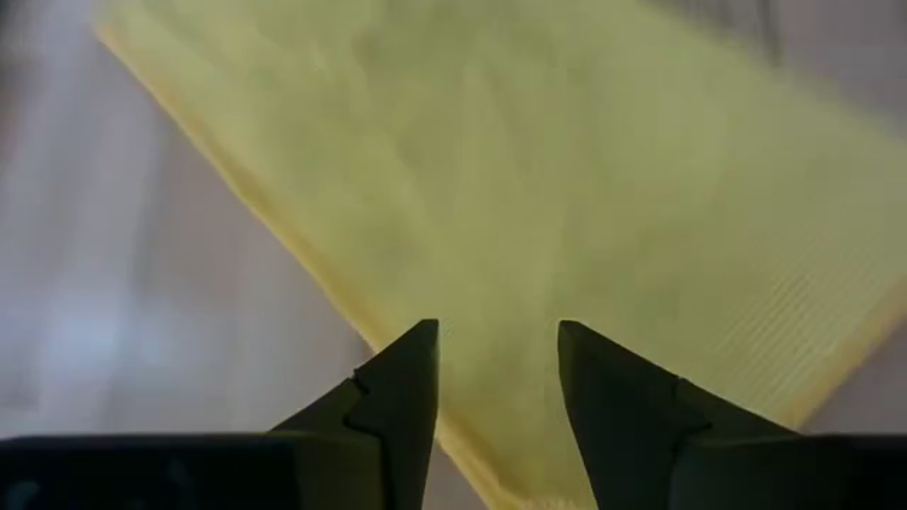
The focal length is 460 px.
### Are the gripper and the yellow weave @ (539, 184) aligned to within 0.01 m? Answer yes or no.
no

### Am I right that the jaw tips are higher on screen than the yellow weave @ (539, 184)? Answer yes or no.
no

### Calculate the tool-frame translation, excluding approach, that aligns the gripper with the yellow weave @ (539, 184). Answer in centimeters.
right by 1.7 cm, up by 2.7 cm

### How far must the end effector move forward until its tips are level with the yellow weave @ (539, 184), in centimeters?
5.4 cm

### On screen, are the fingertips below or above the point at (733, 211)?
below

